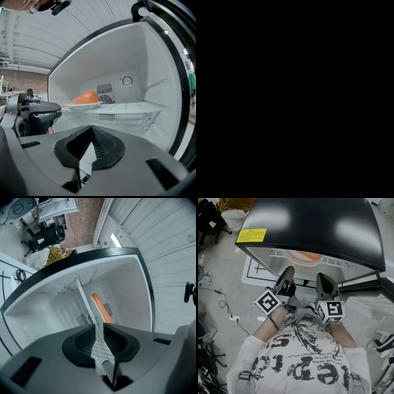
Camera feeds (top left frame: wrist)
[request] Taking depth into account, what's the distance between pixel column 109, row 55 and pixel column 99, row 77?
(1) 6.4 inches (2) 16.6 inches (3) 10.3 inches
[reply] (1) 6.4 inches
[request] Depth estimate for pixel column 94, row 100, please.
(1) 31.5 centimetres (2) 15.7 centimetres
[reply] (2) 15.7 centimetres
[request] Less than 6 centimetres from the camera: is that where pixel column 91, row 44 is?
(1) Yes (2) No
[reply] (2) No
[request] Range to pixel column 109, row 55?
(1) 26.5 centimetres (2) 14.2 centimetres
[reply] (2) 14.2 centimetres
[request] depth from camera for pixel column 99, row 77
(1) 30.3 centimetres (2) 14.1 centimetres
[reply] (1) 30.3 centimetres
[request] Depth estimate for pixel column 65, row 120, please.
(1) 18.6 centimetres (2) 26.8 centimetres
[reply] (2) 26.8 centimetres
